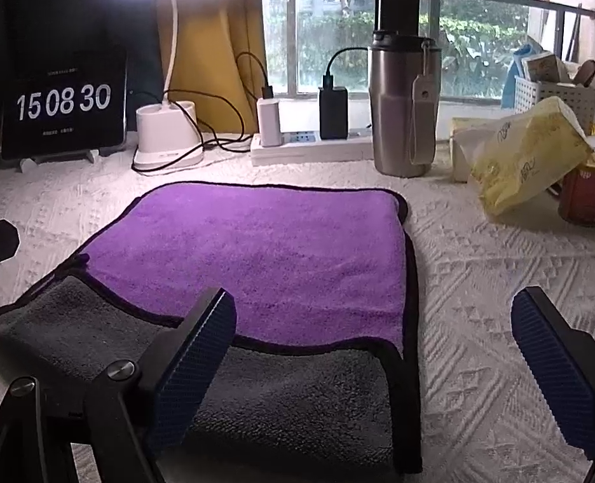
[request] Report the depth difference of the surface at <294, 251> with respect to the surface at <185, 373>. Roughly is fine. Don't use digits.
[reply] Twenty-two centimetres.
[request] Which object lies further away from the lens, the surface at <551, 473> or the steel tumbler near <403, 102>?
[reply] The steel tumbler near <403, 102>.
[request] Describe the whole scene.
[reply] A purple and dark grey cloth with black edging lies partly folded on a white textured table covering, with the gripper's two jaws in the foreground. Behind it are a screen showing the time, a power strip with chargers and cables, a metal tumbler and a yellow and white packet. A window at the back looks out on greenery, with a yellow curtain to its left.
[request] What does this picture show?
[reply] A gripper is positioned over a partly folded purple and grey cloth on a table in front of a window.
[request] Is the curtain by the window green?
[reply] No, it's a mustard yellow.
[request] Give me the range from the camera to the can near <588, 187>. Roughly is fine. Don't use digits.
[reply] Twenty-eight centimetres.
